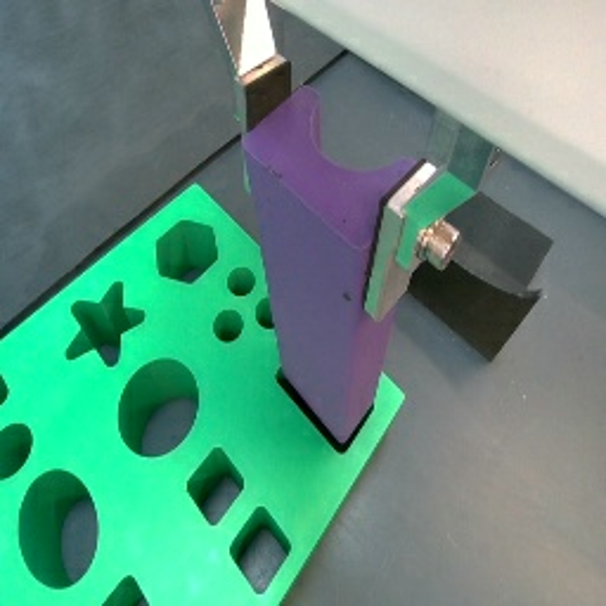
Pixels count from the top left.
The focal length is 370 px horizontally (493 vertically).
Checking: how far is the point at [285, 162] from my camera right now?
134 millimetres

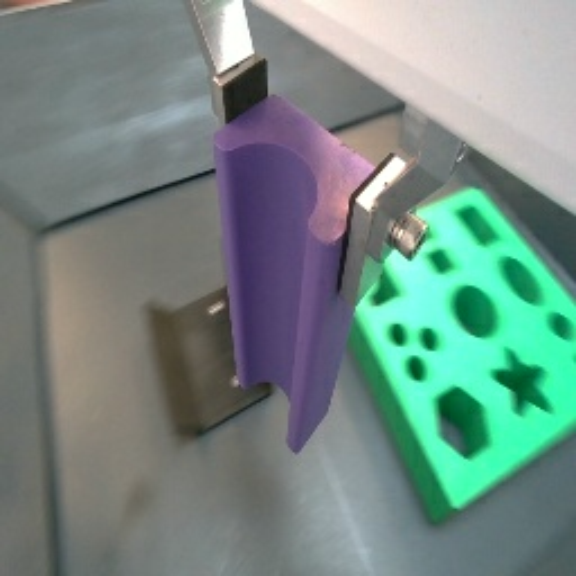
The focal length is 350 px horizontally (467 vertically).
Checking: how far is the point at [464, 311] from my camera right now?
412 millimetres

